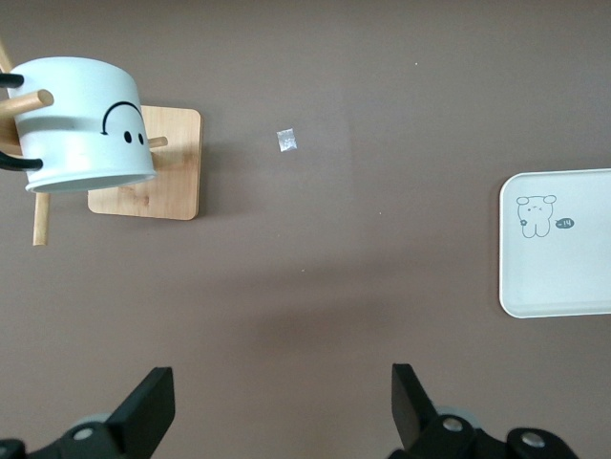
In end-effector terms, how much left/right and up/down until the tool tip points at the cup near [86, 142], in metres?

left by 0.150 meters, up by 0.118 meters

Camera-to-cup near [86, 142] range, in metres?

roughly 0.264 meters

